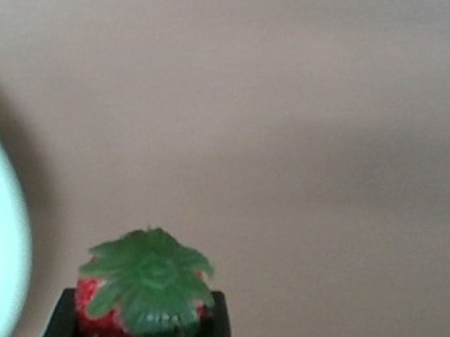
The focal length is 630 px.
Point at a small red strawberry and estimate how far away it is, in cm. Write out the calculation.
Pixel: (141, 291)
Edge pixels: (79, 275), (198, 324)
Size in pixels = √((198 − 79)² + (324 − 275)²) = 129 px
Actual size ≈ 3.0 cm
Depth = focal length × actual size ÷ size in pixels = 630 × 3.0 ÷ 129 = 14.7 cm
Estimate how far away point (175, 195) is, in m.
0.308
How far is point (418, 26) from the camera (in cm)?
28.7
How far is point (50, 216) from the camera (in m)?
0.312
